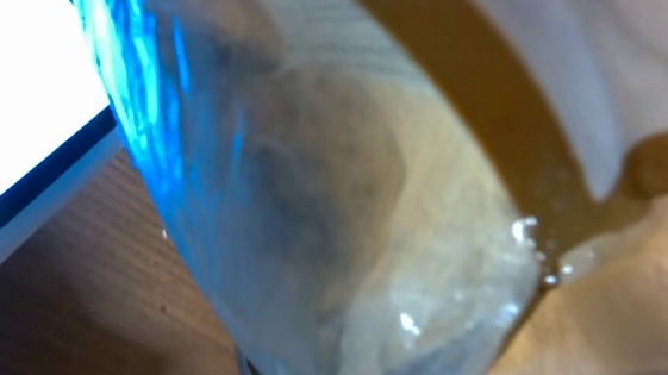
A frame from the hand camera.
what is distance of the spot at pixel (x=139, y=352) to the camera
(Unit: centimeters) Roughly is fine. Answer: about 20 centimetres
Is the camera closer to the spot at pixel (x=76, y=282) than to the spot at pixel (x=123, y=201)? Answer: yes
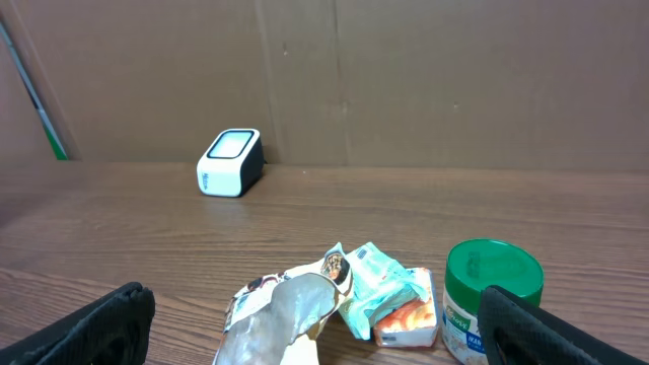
what is distance of the spot at pixel (x=133, y=85) to the camera
(Unit: centimeters) Roughly is fine. Answer: about 75 centimetres
Is the camera closer to the spot at pixel (x=554, y=261) than to the spot at pixel (x=122, y=265)? Answer: yes
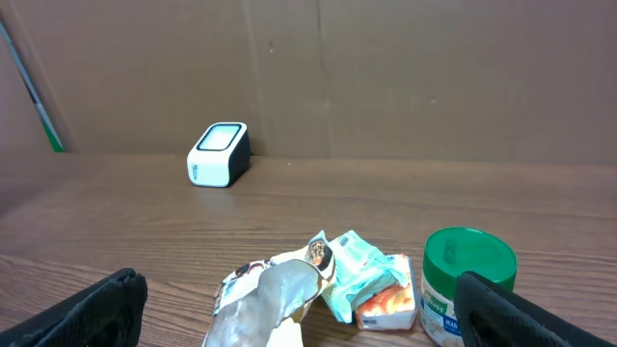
what is distance of the spot at pixel (x=411, y=126) to the camera
(Unit: centimeters) Roughly is fine. Answer: about 58 centimetres
Is the camera closer to the spot at pixel (x=526, y=241) than to the spot at pixel (x=479, y=125)? Answer: yes
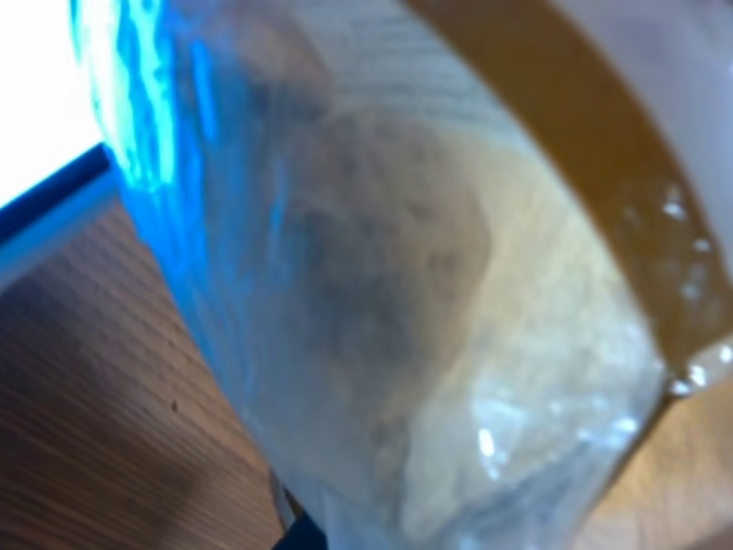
what is distance of the spot at pixel (x=75, y=355) to the camera
(Unit: centimeters) Roughly is fine. Answer: about 18 centimetres
Is the camera closer to the spot at pixel (x=48, y=523) than to the spot at pixel (x=225, y=486)? Answer: yes
